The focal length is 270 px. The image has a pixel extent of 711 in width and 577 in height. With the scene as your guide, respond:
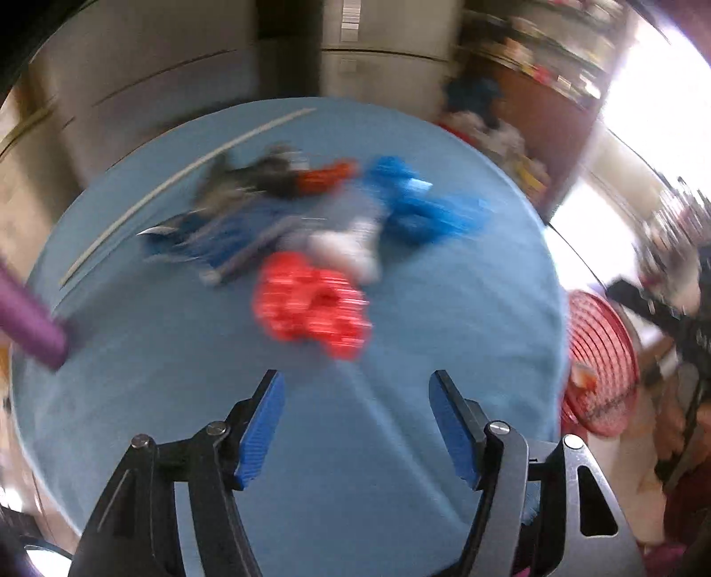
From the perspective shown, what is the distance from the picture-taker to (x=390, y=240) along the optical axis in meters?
0.262

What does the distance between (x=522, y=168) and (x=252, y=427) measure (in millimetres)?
1446

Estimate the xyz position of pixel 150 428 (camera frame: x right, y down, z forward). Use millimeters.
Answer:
(-157, 96, 149)

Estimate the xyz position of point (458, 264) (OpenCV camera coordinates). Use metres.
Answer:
(0.102, -0.038, 0.253)

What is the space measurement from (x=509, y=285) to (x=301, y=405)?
22.5 cm

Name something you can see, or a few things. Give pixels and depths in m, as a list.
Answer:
- white stick (167, 184): 0.300 m
- white wad (342, 251): 0.197 m
- crumpled blue bag (422, 204): 0.237 m
- crumpled red wrapper (311, 311): 0.171 m
- blue cloth (178, 355): 0.183 m

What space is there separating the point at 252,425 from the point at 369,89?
3.218 feet

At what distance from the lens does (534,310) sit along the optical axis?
23.3 cm

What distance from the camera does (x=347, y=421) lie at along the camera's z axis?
0.566ft

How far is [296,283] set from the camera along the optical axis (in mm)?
174

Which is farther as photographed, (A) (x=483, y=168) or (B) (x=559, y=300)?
(A) (x=483, y=168)

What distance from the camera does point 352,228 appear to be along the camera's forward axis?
220mm

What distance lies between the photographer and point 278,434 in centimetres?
16.4

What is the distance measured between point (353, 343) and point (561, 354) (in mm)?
208

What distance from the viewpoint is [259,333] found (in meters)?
0.201

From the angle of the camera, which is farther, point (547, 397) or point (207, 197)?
point (207, 197)

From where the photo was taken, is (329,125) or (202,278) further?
(329,125)

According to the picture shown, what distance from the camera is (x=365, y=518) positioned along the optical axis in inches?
5.43
